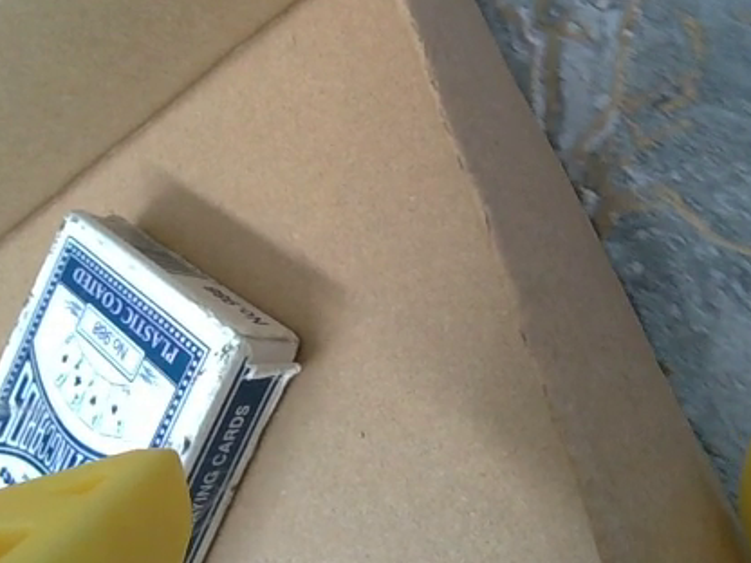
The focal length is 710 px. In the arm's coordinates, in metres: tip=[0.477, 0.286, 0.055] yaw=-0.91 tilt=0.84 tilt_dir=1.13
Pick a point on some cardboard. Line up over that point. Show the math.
Cardboard: pixel (479, 466)
Spot straight below the gripper: (550, 461)
Error right in the picture ~ -0.013 m
Error up in the picture ~ -0.001 m
Picture right, in the arm's axes = (cos(yaw), sin(yaw)) = (cos(-0.91), sin(-0.91)) = (0.614, -0.790)
Picture up, in the arm's axes = (-sin(yaw), cos(yaw)) = (0.790, 0.614)
Move = error right * picture right + error up * picture up = -0.013 * (0.614, -0.790) + (-0.001) * (0.790, 0.614) = (-0.009, 0.010) m
Goal = tip + move = (0.477, 0.286) + (-0.009, 0.010) = (0.468, 0.296) m
Length of the move = sqrt((-0.009)**2 + 0.010**2) = 0.013 m
Lined up before moving (within 0.02 m)? 0.013 < 0.02, so yes
